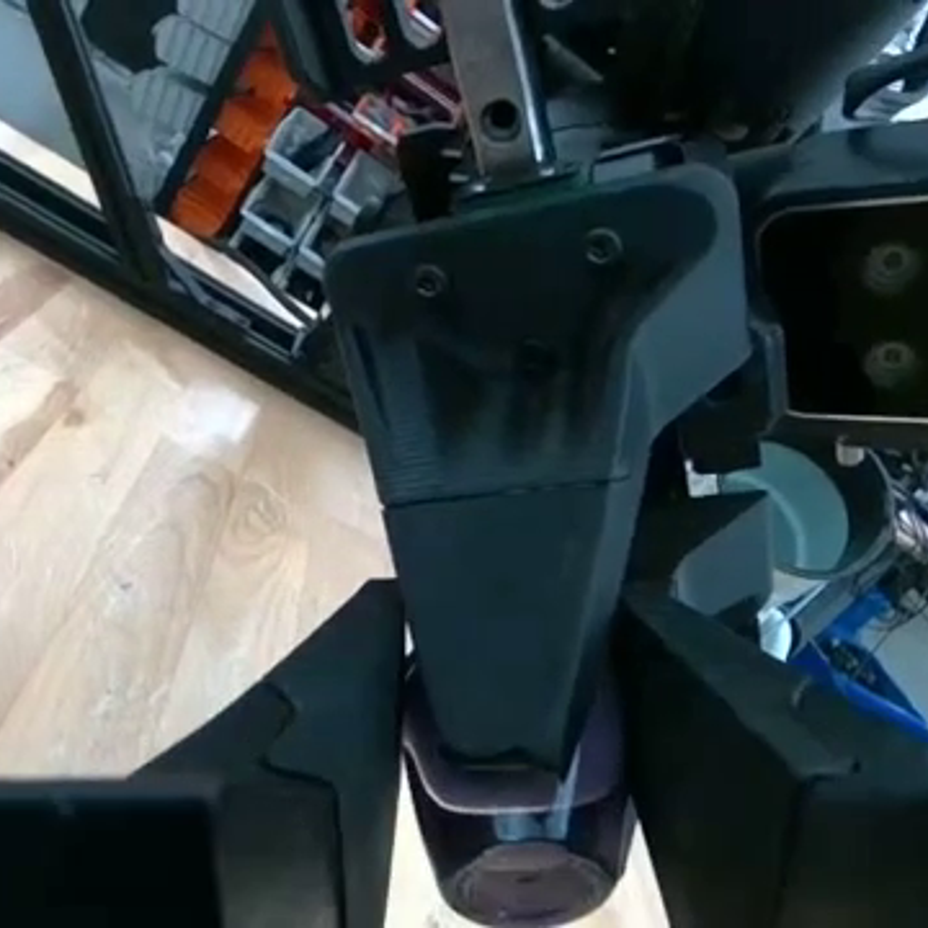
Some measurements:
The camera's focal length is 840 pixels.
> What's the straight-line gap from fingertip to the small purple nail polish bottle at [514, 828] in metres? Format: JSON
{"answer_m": 0.031}
